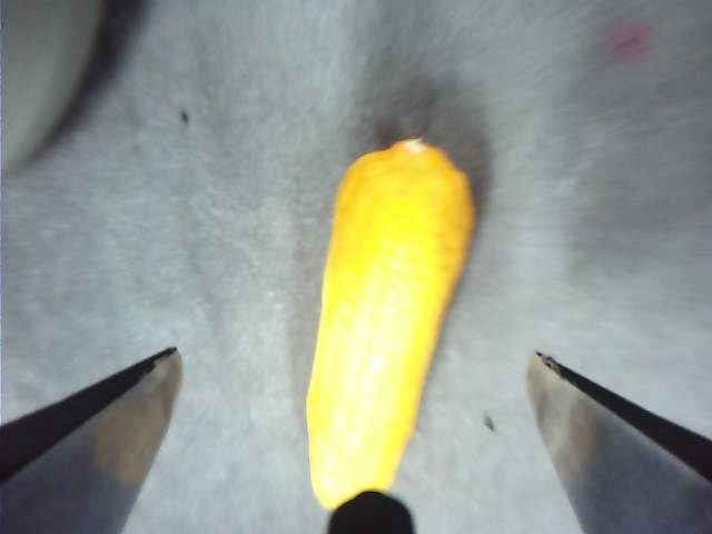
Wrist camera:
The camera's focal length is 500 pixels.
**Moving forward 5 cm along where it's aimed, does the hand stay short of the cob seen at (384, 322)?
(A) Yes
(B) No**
B

